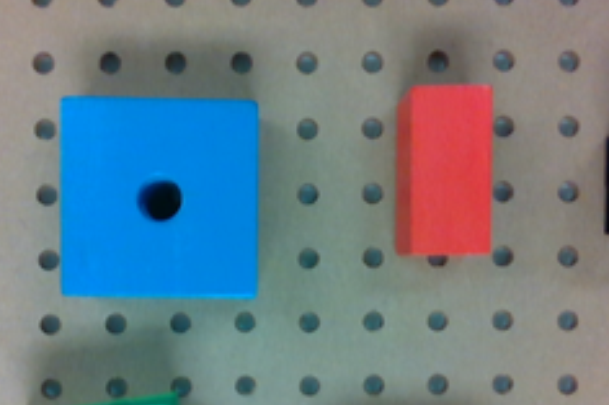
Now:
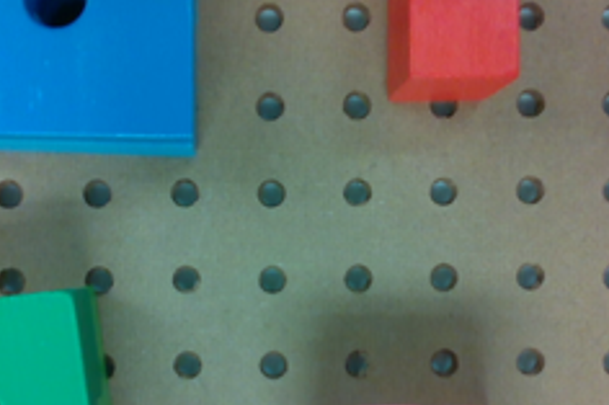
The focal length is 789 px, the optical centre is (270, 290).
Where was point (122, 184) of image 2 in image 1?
[199, 316]
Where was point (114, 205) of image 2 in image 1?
[193, 331]
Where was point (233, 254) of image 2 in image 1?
[280, 366]
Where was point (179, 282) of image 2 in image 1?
[240, 387]
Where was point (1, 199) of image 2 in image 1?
[110, 327]
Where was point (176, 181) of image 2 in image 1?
[238, 313]
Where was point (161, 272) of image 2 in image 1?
[227, 380]
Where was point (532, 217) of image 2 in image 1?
[504, 340]
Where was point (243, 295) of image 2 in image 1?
[288, 397]
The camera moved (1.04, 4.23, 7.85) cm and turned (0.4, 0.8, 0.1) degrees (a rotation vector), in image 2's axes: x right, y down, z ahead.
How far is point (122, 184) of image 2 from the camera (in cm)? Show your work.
In image 1: (199, 316)
Lens distortion: small
Without the rotation = (199, 316) rotated by (-0.4, -0.8, -0.1) degrees = (188, 322)
Shift in y = 322 - 184 = 138 px
Pixels from centre = 322 - 290 = 32 px
Depth = (focal length * move down - pixels from centre * move ahead) / shift = (789 * 4.23 - 32 * 7.85) / 138 = (3337.47 - 251.2) / 138 = 3086.27 / 138 = 22.4 cm
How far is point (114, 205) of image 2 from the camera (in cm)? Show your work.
In image 1: (193, 331)
Lens distortion: small
Without the rotation = (193, 331) rotated by (-0.4, -0.8, -0.1) degrees = (182, 337)
Shift in y = 337 - 205 = 132 px
Pixels from centre = 337 - 290 = 47 px
Depth = (focal length * move down - pixels from centre * move ahead) / shift = (789 * 4.23 - 47 * 7.85) / 132 = (3337.47 - 368.95) / 132 = 2968.52 / 132 = 22.5 cm
